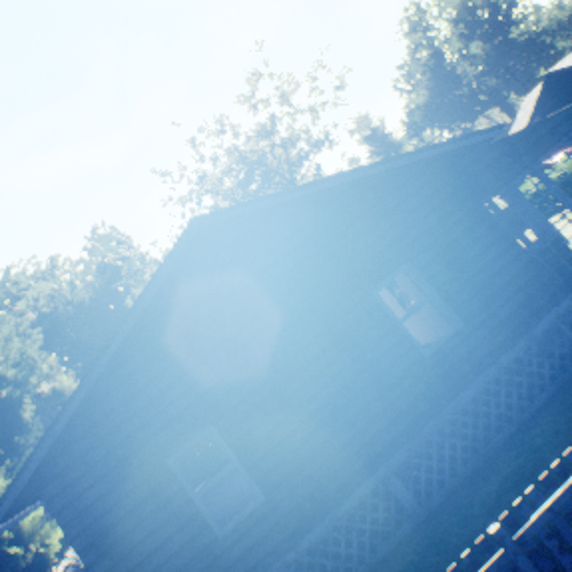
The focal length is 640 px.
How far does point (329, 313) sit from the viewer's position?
42.2 ft

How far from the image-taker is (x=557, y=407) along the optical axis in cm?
1263

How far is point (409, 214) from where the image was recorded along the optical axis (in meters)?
13.5

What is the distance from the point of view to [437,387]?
42.5 feet

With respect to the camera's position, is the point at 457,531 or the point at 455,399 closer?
the point at 457,531

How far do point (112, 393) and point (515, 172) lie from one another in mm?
9113

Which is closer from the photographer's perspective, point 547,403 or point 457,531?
point 457,531

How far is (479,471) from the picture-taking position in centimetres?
1258

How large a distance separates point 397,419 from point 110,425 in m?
5.30

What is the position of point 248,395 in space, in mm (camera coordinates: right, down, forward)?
(-780, 1958, 12327)

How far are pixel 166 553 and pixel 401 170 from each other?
8.59 m

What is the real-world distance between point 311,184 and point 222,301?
2.91 m

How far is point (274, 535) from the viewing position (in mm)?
11990

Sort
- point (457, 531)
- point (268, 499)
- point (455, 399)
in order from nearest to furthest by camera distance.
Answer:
1. point (457, 531)
2. point (268, 499)
3. point (455, 399)

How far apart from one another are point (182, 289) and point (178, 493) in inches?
142

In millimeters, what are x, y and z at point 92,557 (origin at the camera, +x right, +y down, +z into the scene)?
(-3385, 4559, 11420)

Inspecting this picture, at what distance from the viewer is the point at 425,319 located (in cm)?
1979

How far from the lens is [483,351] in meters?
13.2

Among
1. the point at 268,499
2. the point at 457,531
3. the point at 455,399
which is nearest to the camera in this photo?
the point at 457,531

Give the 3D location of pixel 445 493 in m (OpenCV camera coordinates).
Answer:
(2.76, 3.61, 12.69)

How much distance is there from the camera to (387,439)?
41.4 feet

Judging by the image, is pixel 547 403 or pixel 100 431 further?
pixel 547 403

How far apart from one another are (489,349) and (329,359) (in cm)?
312
